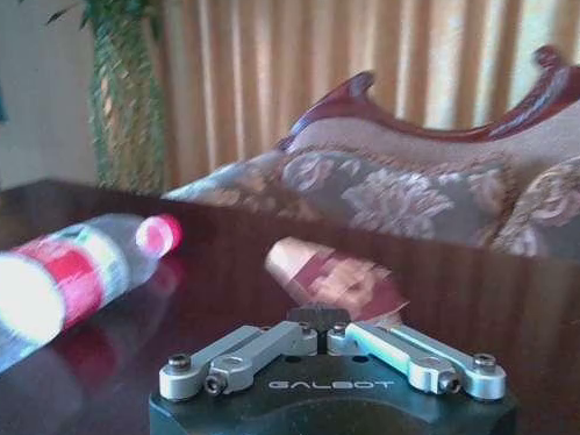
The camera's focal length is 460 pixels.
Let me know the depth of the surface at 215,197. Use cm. 132.7
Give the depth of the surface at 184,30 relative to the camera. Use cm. 242.9
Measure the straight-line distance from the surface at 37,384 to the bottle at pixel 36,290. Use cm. 5.2
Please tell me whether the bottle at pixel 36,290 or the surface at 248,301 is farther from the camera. surface at 248,301
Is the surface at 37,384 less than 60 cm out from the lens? yes
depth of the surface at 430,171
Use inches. 53.9
